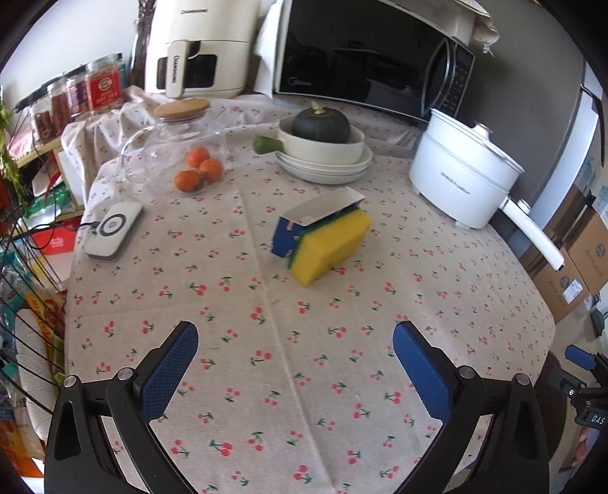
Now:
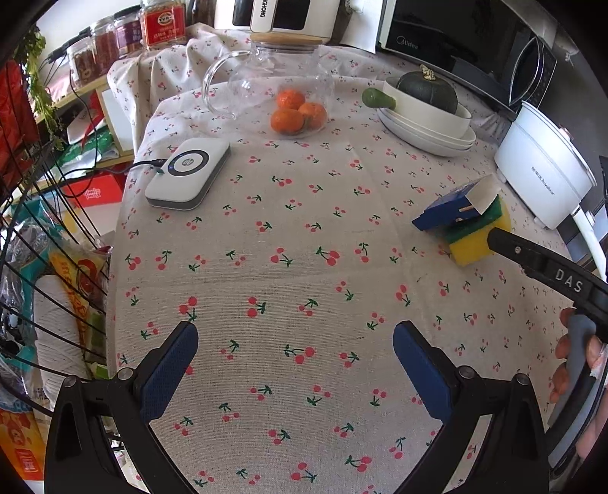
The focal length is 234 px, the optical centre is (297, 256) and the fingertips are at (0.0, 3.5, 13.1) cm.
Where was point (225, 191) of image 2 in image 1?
[136, 246]
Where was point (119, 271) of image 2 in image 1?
[70, 306]
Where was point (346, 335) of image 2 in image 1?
[206, 346]
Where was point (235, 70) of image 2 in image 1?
[146, 140]
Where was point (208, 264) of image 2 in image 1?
[121, 299]
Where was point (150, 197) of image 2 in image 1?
[88, 252]
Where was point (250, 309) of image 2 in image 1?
[144, 328]
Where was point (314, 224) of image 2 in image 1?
[192, 266]
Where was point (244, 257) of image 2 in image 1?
[143, 293]
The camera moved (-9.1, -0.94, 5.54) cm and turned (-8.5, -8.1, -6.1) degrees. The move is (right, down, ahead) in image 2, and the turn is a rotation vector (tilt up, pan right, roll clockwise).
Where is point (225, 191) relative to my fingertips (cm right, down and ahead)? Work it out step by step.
In image 1: (136, 246)
Lens distortion: too large to triangulate
Depth ≈ 19.7 cm
Right of the camera ≈ -6.4 cm
Down from the camera ≈ -5.8 cm
Offset = (right, down, depth) − fingertips = (-6.4, -5.8, 19.7) − (0.0, 3.5, 13.1) = (-6.4, -9.3, 6.6) cm
Would closing now pinch that exact spot? no
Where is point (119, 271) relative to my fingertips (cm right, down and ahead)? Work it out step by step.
In image 1: (70, 306)
Lens distortion: too large to triangulate
Depth ≈ 14.7 cm
Right of the camera ≈ -14.2 cm
Down from the camera ≈ 1.2 cm
Offset = (right, down, depth) − fingertips = (-14.2, 1.2, 14.7) − (0.0, 3.5, 13.1) = (-14.2, -2.3, 1.6) cm
Would closing now pinch that exact spot? no
